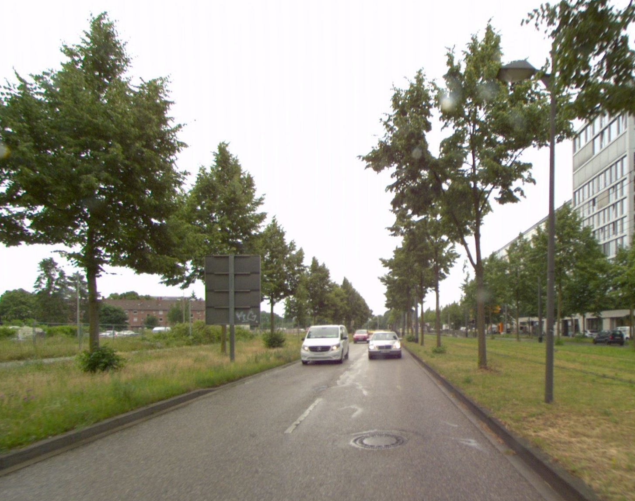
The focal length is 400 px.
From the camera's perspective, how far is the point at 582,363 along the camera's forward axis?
43.2ft

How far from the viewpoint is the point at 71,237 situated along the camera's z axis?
1486 centimetres

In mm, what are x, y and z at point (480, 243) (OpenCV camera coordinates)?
(5108, -279, 12041)

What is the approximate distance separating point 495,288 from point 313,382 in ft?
137

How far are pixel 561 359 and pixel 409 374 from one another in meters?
7.74

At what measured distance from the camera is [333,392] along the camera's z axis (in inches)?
400

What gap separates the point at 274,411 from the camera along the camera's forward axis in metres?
8.13

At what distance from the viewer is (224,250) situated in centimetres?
2154

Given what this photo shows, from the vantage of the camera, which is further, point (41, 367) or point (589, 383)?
point (41, 367)

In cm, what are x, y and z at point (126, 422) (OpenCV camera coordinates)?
(-332, 306, 724)

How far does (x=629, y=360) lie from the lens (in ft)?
46.0

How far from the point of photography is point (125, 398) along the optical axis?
25.6 feet

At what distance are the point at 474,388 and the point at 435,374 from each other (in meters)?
3.49

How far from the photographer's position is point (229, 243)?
79.2 feet

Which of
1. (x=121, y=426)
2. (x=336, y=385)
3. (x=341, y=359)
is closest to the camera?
(x=121, y=426)

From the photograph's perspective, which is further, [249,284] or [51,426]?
[249,284]

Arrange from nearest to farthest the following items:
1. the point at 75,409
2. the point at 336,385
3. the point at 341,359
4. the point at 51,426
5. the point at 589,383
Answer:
the point at 51,426, the point at 75,409, the point at 589,383, the point at 336,385, the point at 341,359

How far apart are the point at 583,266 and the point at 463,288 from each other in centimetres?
3230

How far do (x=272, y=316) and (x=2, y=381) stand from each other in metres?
20.6

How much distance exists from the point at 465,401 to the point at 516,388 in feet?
6.58

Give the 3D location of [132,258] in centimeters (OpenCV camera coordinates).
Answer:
(-610, 44, 1503)

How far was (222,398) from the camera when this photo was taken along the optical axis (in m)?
10.2
